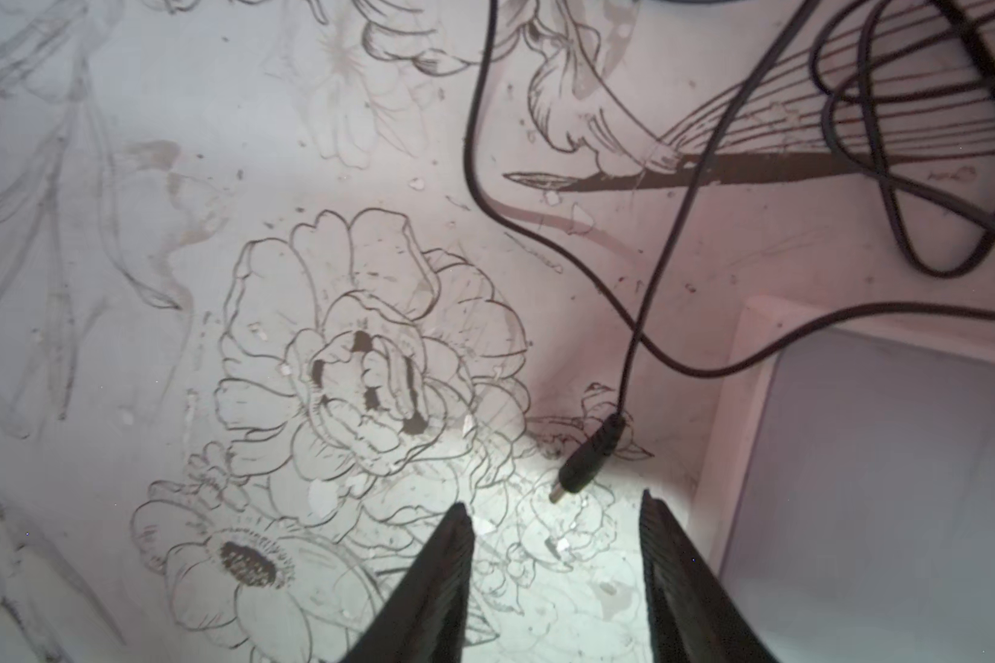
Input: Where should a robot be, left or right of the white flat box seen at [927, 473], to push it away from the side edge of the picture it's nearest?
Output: Right
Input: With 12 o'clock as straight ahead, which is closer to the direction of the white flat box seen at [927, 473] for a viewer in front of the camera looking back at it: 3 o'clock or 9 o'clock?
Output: 9 o'clock
